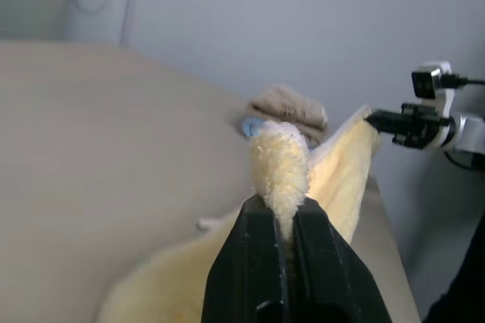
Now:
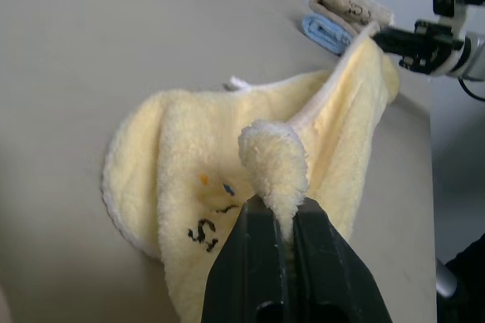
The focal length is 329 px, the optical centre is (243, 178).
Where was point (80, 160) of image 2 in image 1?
out of view
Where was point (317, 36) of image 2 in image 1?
hidden
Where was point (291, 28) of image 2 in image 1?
[234, 135]
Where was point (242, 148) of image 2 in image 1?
moved
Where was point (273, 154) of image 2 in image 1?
moved
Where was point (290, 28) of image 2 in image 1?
[232, 136]
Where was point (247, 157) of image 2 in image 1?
moved
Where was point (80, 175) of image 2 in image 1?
out of view
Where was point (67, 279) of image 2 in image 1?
out of view
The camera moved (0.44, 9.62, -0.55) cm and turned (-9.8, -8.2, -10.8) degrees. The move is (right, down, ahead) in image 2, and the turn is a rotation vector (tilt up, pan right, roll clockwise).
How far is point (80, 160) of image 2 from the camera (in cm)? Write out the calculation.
Same point in image 1: out of view, so can't triangulate
Depth by eye ≈ 16.8 cm
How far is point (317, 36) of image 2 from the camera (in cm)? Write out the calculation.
Same point in image 1: hidden, so can't triangulate
Depth by eye ≈ 58.5 cm
